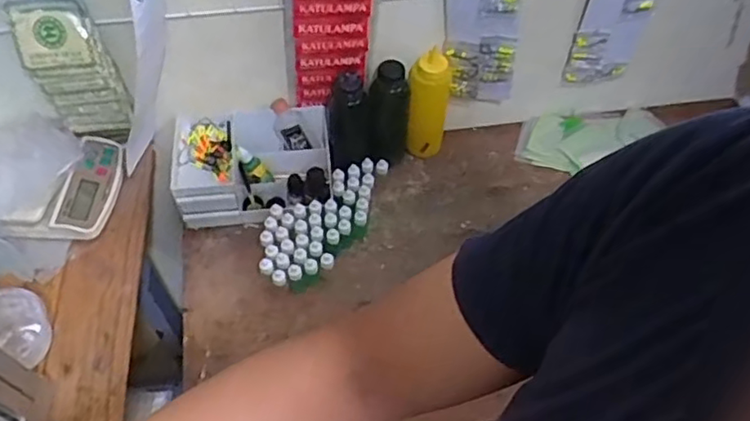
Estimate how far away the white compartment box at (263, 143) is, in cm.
94.9
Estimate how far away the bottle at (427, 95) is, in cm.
96.8
